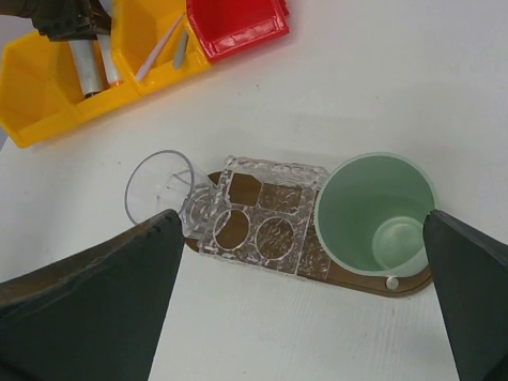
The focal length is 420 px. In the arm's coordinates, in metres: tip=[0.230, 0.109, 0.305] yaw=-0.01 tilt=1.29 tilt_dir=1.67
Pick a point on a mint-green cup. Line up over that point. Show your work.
Mint-green cup: at (375, 201)
Going straight down, the gripper lands at: (380, 273)
Gap right in the image ≈ -0.014 m
Gap up in the image ≈ 0.071 m
Image right, in the arm's axes = (cos(yaw), sin(yaw)) = (cos(-0.01), sin(-0.01)) = (1.000, -0.010)
Image up, in the arm's axes = (-sin(yaw), cos(yaw)) = (0.010, 1.000)
Move = gap right × image right + gap up × image up = -0.014 × (1.000, -0.010) + 0.071 × (0.010, 1.000) = (-0.013, 0.071) m
New position = tip + move = (0.230, 0.109) + (-0.013, 0.071) = (0.217, 0.180) m
Length of the move = √((-0.013)² + 0.071²) = 0.072 m
Lined up already (within 0.02 m)? 0.072 ≥ 0.02, so no
